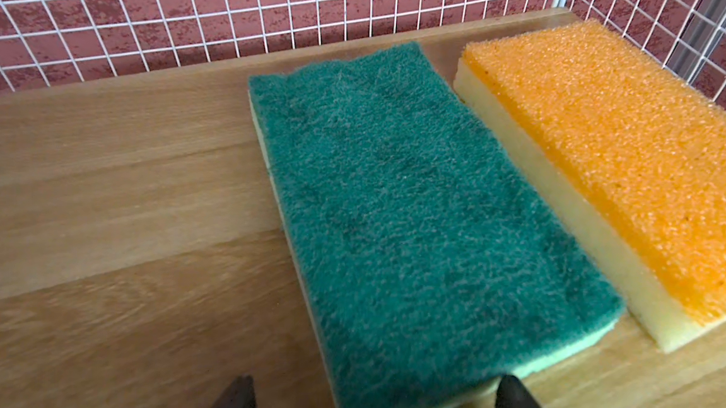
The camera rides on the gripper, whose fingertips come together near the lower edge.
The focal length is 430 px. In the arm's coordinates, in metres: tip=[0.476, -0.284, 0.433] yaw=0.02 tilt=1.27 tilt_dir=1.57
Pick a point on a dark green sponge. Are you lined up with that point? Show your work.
Dark green sponge: pixel (403, 215)
Where the gripper would land if it went straight down: (371, 404)
Gap right in the image ~ 0.009 m
Gap up in the image ~ 0.040 m
Image right, in the arm's axes = (cos(yaw), sin(yaw)) = (cos(0.02), sin(0.02)) = (1.000, 0.020)
Image up, in the arm's axes = (-sin(yaw), cos(yaw)) = (-0.020, 1.000)
Move = gap right * image right + gap up * image up = 0.009 * (1.000, 0.020) + 0.040 * (-0.020, 1.000) = (0.008, 0.040) m
Goal = tip + move = (0.476, -0.284) + (0.008, 0.040) = (0.484, -0.244) m
Distance to move = sqrt(0.008**2 + 0.040**2) = 0.041 m
Lined up (within 0.02 m)? 0.041 >= 0.02, so no
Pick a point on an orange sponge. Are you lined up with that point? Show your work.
Orange sponge: pixel (653, 169)
Where the gripper would land if it went straight down: (371, 404)
Gap right in the image ~ 0.087 m
Gap up in the image ~ 0.057 m
Image right, in the arm's axes = (cos(yaw), sin(yaw)) = (cos(0.02), sin(0.02)) = (1.000, 0.020)
Image up, in the arm's axes = (-sin(yaw), cos(yaw)) = (-0.020, 1.000)
Move = gap right * image right + gap up * image up = 0.087 * (1.000, 0.020) + 0.057 * (-0.020, 1.000) = (0.086, 0.059) m
Goal = tip + move = (0.476, -0.284) + (0.086, 0.059) = (0.562, -0.225) m
Distance to move = sqrt(0.086**2 + 0.059**2) = 0.104 m
Lined up (within 0.02 m)? 0.104 >= 0.02, so no
